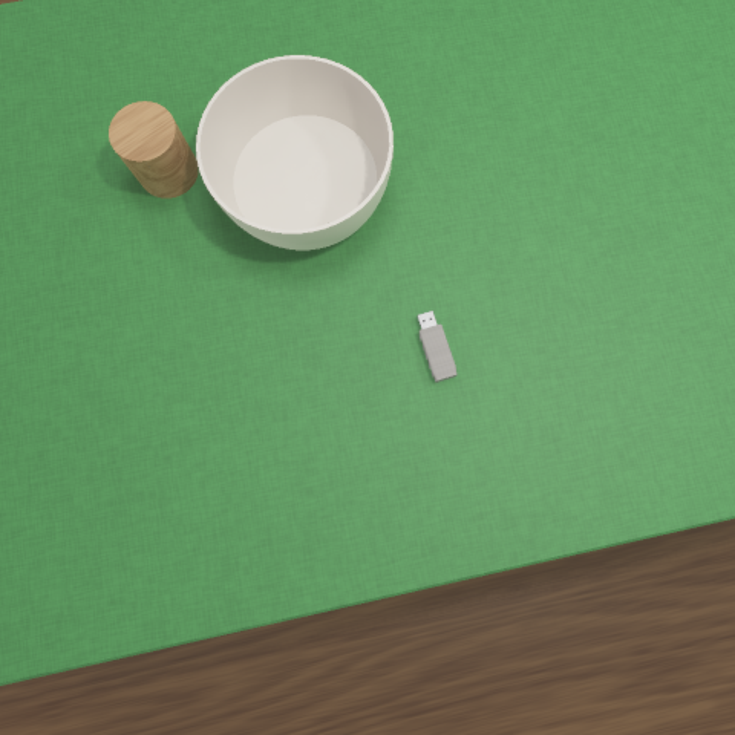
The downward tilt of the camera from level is 77 degrees.
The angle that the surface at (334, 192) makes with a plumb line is 90 degrees.
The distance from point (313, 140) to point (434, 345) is 0.193 m.
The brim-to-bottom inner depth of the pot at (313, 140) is 0.055 m.
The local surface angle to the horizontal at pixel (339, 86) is 83 degrees.
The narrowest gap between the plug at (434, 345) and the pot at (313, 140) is 0.078 m.
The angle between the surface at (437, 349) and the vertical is 90 degrees.
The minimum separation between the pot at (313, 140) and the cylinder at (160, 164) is 0.017 m.
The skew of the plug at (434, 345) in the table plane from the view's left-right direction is 73 degrees.
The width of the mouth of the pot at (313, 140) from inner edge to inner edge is 0.133 m.
